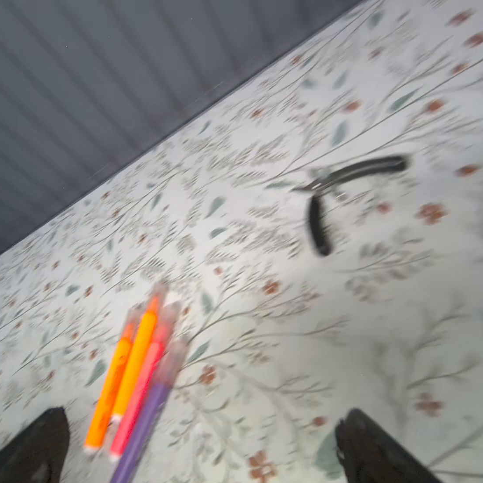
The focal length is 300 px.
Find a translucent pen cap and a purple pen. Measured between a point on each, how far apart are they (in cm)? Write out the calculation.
Translucent pen cap: pixel (133, 319), depth ≈ 33.6 cm
Purple pen: pixel (177, 352), depth ≈ 27.5 cm
Difference in the image plane ≈ 5.8 cm
Depth difference = 33.6 − 27.5 = 6.1 cm
Total distance = √(difference in the image plane² + depth difference²) = √(5.8² + 6.1²) = 8.4 cm
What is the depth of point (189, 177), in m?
0.415
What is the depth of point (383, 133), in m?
0.269
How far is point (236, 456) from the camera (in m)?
0.211
